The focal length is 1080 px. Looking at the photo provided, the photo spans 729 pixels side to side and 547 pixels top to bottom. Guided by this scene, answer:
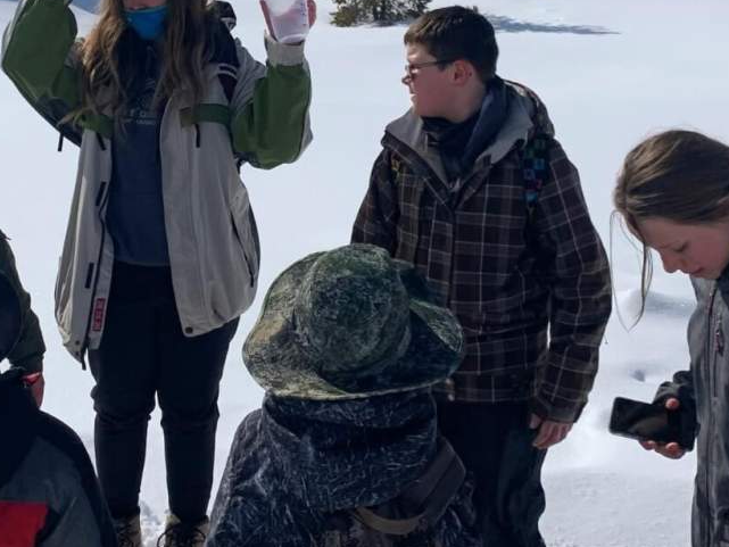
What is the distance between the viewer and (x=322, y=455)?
1577 millimetres

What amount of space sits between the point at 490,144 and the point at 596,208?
448 centimetres

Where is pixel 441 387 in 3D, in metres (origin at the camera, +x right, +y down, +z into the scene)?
(0.18, 0.27, 2.64)

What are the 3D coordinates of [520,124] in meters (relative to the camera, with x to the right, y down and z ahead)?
(0.34, -0.33, 2.45)

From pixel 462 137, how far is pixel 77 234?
1.00 m

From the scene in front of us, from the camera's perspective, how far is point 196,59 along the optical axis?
2661 millimetres

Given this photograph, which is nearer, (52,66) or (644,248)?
(644,248)

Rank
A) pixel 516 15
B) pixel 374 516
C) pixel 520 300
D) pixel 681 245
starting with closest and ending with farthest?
pixel 374 516
pixel 681 245
pixel 520 300
pixel 516 15

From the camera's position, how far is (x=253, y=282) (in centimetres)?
285

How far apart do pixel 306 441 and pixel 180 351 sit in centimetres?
127

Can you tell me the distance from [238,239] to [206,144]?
0.27 meters

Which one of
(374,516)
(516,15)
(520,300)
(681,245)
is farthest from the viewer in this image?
(516,15)

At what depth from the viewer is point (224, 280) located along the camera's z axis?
2724mm

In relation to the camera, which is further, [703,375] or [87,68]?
[87,68]

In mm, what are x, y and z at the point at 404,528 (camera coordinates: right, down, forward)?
(54, 368, 1613)

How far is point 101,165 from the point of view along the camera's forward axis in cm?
269

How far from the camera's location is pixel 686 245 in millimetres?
1999

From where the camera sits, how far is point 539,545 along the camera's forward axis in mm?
2647

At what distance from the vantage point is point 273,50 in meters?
2.60

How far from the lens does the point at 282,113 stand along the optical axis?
268 centimetres

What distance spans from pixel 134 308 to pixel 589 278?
1111 millimetres

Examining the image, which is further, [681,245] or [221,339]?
[221,339]

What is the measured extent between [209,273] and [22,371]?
107cm
